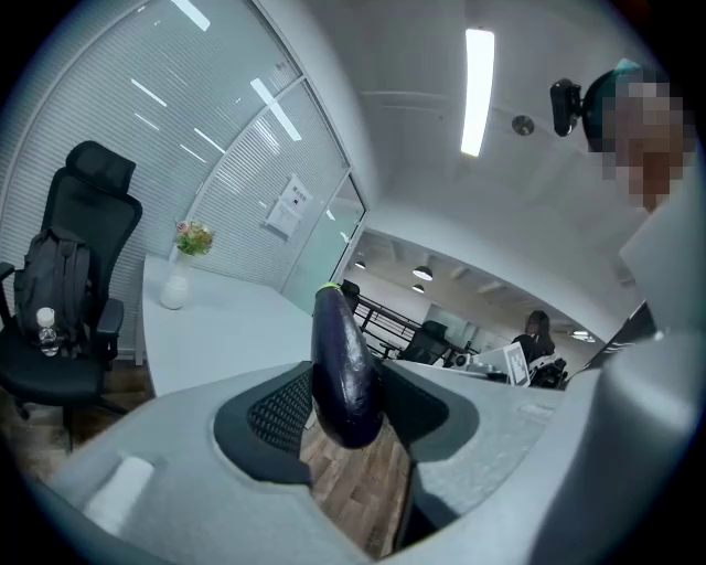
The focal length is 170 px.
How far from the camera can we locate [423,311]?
4.66 meters

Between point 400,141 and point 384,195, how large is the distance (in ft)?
3.34

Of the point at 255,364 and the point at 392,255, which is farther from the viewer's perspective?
the point at 392,255

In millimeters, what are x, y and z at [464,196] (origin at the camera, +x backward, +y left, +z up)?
(-2375, -1959, 1449)

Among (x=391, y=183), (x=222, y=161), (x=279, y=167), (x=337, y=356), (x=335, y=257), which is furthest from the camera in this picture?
(x=391, y=183)

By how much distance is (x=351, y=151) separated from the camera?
1.68m

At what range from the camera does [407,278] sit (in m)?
4.84

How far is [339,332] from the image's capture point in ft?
0.36

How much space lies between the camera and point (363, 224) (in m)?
2.76

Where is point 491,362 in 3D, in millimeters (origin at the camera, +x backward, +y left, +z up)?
(-178, -195, -115)

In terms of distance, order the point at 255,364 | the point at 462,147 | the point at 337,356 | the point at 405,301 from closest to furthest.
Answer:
the point at 337,356
the point at 255,364
the point at 462,147
the point at 405,301

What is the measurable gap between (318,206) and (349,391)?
6.139ft

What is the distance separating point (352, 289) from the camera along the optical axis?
247.9 cm

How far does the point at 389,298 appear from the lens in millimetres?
4953

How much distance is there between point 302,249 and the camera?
5.823 ft

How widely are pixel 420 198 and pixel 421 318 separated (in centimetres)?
336.1

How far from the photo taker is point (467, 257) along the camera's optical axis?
7.125 ft

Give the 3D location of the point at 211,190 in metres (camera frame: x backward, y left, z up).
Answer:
(-0.778, 0.874, 0.564)

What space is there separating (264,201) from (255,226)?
8.35 inches

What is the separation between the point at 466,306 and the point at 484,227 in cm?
321.1

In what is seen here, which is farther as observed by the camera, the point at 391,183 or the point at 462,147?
the point at 391,183

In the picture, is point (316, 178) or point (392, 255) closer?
point (316, 178)

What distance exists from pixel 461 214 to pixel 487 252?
739 millimetres
